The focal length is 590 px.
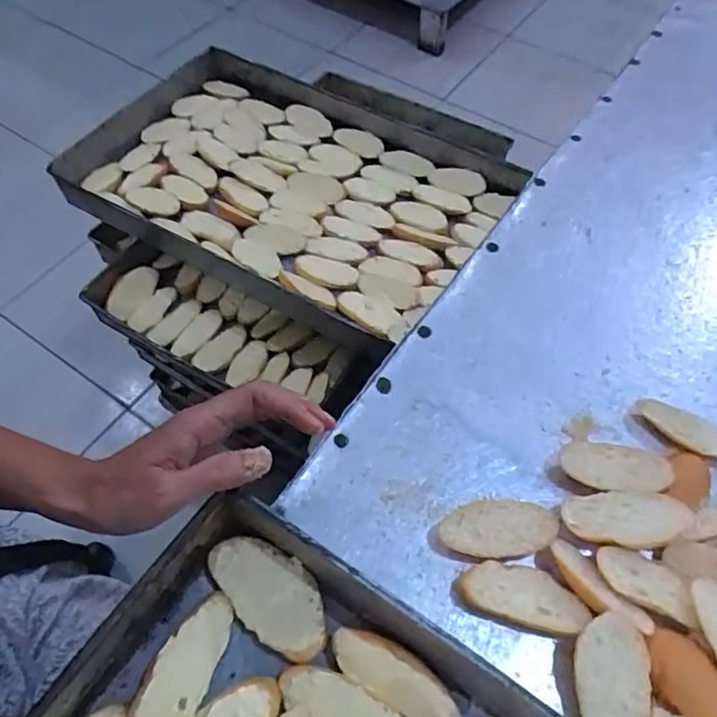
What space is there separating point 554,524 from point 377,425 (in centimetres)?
14.8

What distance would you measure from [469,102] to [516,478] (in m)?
1.407

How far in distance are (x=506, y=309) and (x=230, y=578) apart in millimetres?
322

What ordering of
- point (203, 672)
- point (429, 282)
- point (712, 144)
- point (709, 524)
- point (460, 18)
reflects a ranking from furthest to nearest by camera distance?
point (460, 18) → point (429, 282) → point (712, 144) → point (709, 524) → point (203, 672)

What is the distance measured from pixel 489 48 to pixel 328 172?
3.435 feet

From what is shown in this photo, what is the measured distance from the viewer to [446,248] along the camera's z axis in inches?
31.54

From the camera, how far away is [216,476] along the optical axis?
321 millimetres

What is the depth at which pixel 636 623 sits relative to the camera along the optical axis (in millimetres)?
369

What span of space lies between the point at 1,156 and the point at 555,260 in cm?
155.8

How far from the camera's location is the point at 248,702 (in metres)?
0.343

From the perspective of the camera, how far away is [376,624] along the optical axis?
37.0 centimetres

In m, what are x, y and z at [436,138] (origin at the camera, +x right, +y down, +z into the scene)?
(0.116, -0.329, 0.880)

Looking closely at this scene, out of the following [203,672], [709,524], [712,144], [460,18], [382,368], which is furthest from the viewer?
[460,18]

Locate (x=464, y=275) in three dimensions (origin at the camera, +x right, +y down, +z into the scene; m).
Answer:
(0.098, -0.077, 0.546)

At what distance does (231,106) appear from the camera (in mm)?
965

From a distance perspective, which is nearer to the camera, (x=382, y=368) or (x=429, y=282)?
(x=382, y=368)

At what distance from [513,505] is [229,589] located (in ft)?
0.656

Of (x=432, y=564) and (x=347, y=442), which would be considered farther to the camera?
(x=347, y=442)

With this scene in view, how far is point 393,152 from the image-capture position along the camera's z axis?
0.896 m

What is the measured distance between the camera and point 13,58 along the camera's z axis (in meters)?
1.658

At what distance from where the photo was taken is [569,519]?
1.336 feet

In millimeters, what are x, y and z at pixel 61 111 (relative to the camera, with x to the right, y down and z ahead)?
(-842, -700, 1668)

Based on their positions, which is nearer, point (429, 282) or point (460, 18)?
point (429, 282)
